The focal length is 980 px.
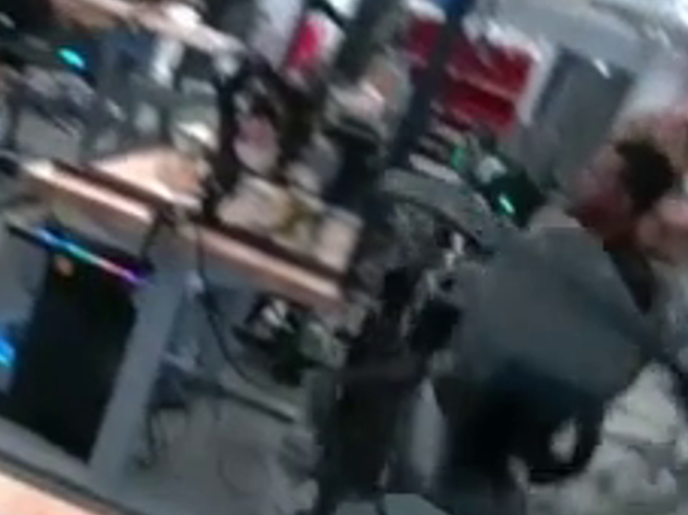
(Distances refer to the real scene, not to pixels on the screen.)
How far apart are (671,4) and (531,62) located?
70.2cm

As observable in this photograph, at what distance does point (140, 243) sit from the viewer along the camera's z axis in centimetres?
219.9

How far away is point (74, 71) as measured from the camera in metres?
4.348

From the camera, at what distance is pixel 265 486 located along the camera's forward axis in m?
2.693

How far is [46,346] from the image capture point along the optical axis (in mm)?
2538

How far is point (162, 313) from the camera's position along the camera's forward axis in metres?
2.307

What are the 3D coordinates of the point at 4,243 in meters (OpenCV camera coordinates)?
(-0.906, -0.034, 2.589)

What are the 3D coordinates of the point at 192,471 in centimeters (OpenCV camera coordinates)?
(-41.8, 58.7, 263.5)

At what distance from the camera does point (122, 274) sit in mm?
2444

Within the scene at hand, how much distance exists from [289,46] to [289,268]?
1.563m

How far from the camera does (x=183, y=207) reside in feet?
7.460

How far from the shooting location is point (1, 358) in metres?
2.597

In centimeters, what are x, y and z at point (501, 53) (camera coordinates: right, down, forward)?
(72.1, -93.4, 473.0)

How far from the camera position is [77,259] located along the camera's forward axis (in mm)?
2498

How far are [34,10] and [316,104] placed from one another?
81.13 inches

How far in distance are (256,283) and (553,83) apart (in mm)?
3051
